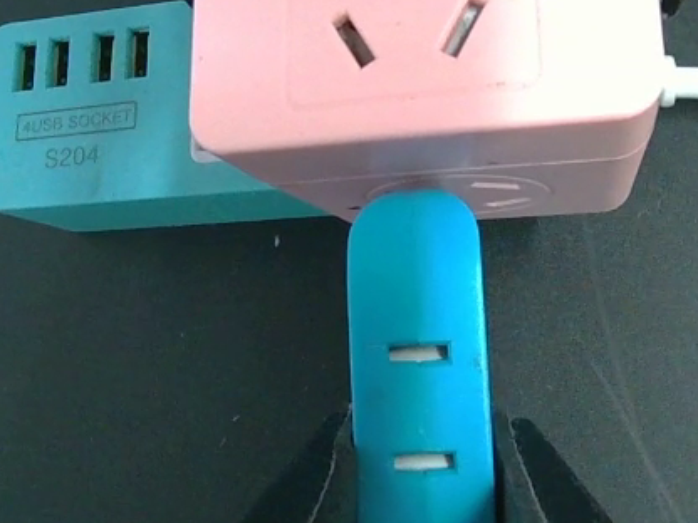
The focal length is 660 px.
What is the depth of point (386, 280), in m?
0.080
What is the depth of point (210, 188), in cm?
14.6
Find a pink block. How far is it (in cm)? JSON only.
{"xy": [427, 12], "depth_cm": 8.1}
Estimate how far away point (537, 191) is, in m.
0.104
